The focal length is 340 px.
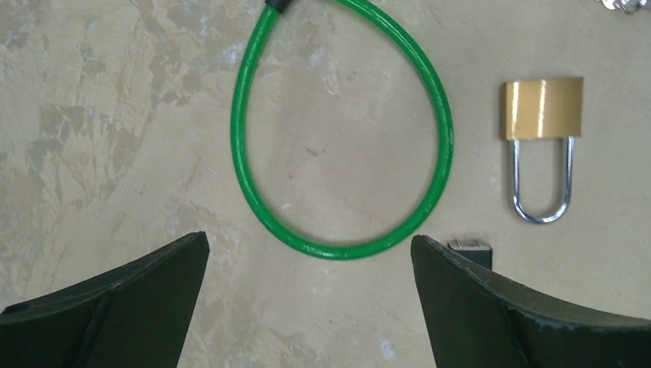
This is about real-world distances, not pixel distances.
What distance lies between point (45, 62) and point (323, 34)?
0.26m

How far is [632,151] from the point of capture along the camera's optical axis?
0.883 ft

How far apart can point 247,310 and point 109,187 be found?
0.571 ft

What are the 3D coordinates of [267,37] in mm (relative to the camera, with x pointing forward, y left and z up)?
(288, 48, 123)

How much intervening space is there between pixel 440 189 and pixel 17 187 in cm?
39.9

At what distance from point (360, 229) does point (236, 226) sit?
112 mm

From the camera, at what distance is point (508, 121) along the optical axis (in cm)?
26.3

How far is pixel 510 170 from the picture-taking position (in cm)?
28.1

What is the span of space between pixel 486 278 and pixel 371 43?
23.3 centimetres

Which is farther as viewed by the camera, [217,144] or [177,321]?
[217,144]

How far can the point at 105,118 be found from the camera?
0.31 metres

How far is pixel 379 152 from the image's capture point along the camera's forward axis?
0.29 m

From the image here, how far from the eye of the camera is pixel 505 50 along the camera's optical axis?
269 millimetres

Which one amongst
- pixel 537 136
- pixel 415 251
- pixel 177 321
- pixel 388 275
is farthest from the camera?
pixel 388 275

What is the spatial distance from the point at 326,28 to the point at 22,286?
1.289 ft

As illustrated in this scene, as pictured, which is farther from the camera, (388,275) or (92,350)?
(388,275)

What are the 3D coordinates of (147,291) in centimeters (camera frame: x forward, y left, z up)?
(9.7, 5.1, -3.1)

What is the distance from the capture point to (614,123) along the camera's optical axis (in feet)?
0.88

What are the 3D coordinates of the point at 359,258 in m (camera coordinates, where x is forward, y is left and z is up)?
(0.295, -0.029, -0.064)

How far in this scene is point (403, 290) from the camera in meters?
0.30

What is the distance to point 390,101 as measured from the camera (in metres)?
0.28

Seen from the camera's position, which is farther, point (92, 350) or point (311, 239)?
point (311, 239)

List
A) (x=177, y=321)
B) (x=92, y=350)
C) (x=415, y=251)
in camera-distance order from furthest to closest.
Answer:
(x=415, y=251) > (x=177, y=321) > (x=92, y=350)
